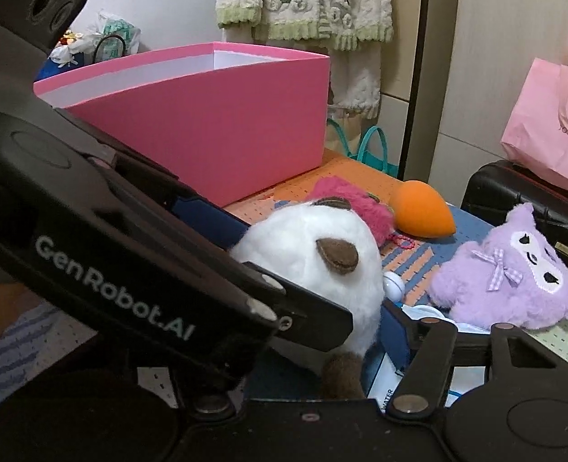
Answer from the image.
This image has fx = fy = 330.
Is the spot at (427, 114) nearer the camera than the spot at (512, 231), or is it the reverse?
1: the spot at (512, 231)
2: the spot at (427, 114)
1
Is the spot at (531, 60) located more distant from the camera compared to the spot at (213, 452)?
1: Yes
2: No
1
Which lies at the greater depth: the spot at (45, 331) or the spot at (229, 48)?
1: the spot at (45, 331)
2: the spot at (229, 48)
2
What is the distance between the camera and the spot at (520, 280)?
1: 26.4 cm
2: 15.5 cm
2
